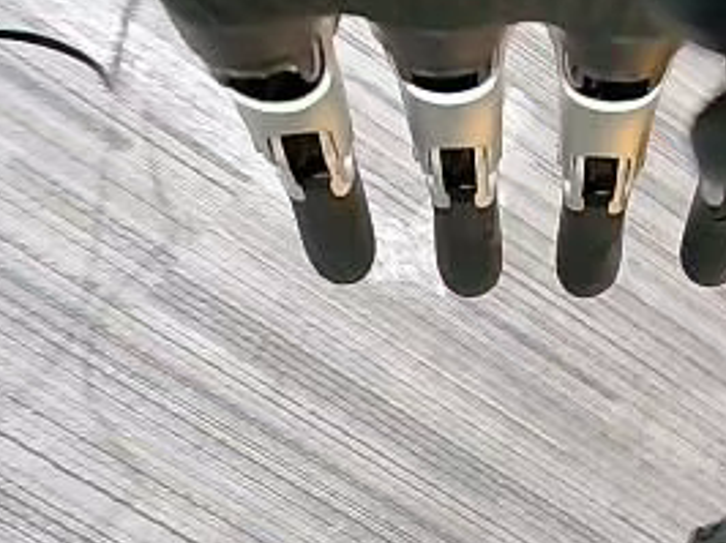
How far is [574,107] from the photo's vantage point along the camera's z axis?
12.2 cm

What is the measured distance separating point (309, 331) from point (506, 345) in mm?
158

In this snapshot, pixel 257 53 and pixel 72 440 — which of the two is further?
pixel 72 440

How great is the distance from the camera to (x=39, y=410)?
588mm

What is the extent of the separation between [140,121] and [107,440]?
9.93 inches

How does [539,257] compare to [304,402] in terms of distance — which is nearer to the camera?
[304,402]

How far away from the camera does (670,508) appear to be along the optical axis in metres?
0.614

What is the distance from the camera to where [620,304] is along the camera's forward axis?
2.352 feet

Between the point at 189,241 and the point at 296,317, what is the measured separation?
0.305 ft

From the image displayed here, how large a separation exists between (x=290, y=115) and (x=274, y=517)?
0.485 metres

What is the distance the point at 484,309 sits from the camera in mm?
690

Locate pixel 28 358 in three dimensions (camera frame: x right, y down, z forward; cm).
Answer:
(-21.4, 6.2, 60.3)

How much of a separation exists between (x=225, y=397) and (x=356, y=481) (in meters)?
0.109

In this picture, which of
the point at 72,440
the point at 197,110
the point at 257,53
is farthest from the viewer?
the point at 197,110

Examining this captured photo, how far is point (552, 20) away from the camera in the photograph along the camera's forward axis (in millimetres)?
91

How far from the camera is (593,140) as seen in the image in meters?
0.127

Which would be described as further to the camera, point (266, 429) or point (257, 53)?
point (266, 429)

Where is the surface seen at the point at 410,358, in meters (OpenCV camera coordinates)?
(0.037, 0.069, 0.655)

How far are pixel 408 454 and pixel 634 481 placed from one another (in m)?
0.187

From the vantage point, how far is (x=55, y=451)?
1.890ft

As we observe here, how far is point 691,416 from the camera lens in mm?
664

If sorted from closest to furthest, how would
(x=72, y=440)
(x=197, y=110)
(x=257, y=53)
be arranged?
(x=257, y=53), (x=72, y=440), (x=197, y=110)

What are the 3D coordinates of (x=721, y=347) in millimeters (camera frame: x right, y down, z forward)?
(326, 65, 707)
